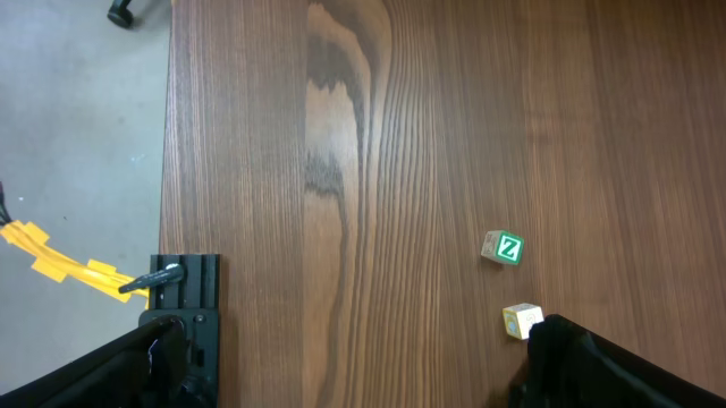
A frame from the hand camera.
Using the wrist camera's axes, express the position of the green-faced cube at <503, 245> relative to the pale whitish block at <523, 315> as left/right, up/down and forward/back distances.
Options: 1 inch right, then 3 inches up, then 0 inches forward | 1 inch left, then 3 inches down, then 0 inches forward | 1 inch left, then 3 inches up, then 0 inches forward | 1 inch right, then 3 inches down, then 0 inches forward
1 inch left, then 3 inches up, then 0 inches forward
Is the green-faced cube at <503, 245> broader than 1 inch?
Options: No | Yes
Yes
